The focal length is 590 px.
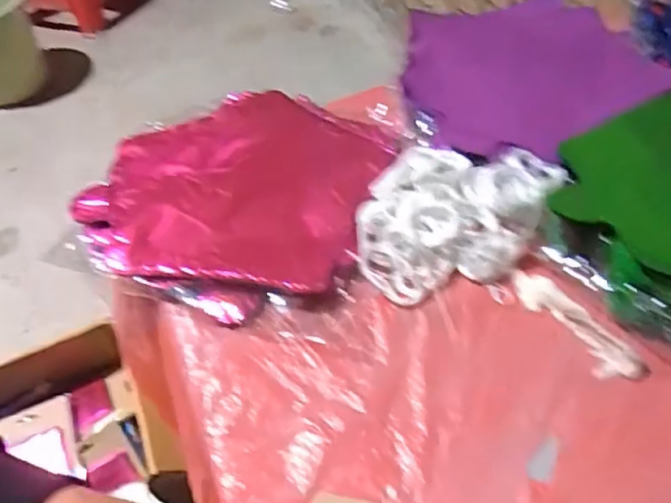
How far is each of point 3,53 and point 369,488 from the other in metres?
1.701

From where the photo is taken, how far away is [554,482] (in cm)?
34.8

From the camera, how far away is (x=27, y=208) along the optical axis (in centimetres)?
154.7

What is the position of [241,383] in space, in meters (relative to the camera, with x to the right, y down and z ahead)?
(-0.065, 0.091, 0.406)

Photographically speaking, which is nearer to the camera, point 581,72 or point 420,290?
point 420,290

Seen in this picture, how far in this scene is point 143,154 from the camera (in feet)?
1.727

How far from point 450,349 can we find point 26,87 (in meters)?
1.696

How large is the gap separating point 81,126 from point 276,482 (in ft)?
5.347

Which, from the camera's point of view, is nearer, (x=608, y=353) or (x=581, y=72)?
(x=608, y=353)

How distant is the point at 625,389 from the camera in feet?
1.254

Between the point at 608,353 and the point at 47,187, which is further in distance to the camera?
the point at 47,187

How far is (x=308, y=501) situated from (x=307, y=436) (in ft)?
0.130

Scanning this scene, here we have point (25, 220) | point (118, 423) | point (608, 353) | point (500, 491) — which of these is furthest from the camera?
point (25, 220)

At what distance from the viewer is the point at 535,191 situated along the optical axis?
45.4cm

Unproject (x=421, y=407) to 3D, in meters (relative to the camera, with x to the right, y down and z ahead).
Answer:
(0.056, 0.102, 0.383)

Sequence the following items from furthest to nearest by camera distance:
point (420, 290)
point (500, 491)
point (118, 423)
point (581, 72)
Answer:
1. point (118, 423)
2. point (581, 72)
3. point (420, 290)
4. point (500, 491)

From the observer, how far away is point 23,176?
1.615m

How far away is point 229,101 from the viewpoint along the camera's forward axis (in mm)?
593

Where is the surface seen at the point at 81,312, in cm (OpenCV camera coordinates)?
(-60.8, 14.7, 142.3)

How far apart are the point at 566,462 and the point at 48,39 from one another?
2.180 meters

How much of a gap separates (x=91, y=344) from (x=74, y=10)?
1620 millimetres

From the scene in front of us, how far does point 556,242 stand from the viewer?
0.445 m

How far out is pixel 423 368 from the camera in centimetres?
40.3
